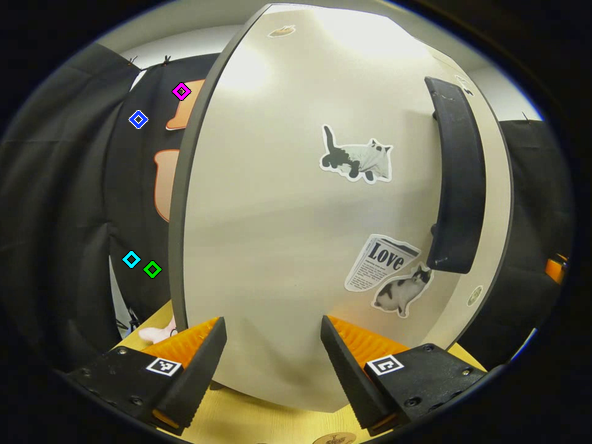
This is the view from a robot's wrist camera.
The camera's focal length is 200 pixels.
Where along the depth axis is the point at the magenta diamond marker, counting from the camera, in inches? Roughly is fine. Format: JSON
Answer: {"answer_in": 22}
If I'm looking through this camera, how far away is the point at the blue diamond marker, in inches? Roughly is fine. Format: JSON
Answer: {"answer_in": 21}
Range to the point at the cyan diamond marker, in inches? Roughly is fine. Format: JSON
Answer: {"answer_in": 24}
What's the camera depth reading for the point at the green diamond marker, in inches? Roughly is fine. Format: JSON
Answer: {"answer_in": 25}
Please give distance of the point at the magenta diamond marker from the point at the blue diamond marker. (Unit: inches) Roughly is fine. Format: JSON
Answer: {"answer_in": 9}
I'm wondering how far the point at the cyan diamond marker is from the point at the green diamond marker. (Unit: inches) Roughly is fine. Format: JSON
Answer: {"answer_in": 5}
